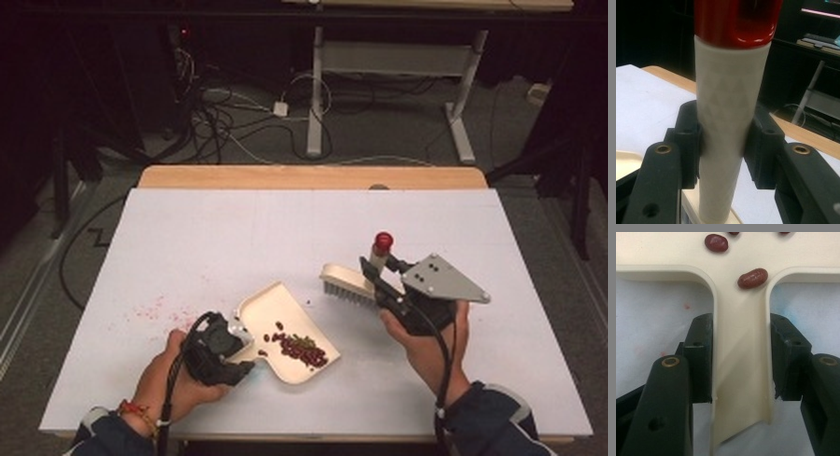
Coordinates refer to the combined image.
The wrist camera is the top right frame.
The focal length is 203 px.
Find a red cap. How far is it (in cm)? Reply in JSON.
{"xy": [736, 18], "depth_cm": 5.6}
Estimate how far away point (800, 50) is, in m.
1.014
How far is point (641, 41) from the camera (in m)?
1.431
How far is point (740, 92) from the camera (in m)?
0.071
